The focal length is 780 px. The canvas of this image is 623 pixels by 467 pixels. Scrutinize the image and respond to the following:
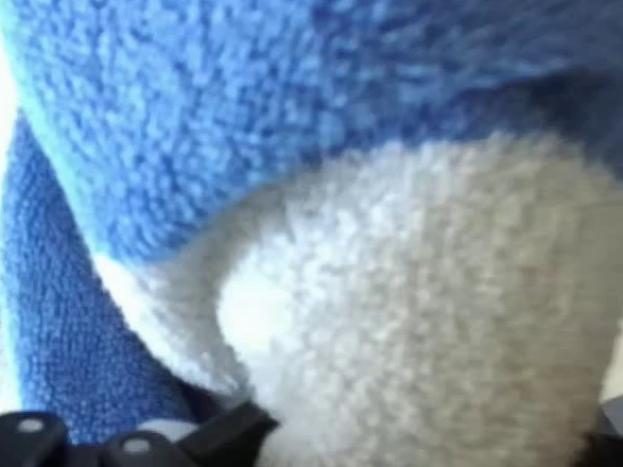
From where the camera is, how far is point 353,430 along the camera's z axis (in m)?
0.113

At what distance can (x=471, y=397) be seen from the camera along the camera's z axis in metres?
0.111

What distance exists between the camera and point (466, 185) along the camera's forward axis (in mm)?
107

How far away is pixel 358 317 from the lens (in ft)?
0.366

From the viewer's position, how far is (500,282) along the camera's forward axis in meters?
0.109

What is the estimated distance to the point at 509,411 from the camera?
0.369ft

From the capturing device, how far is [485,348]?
0.364 ft
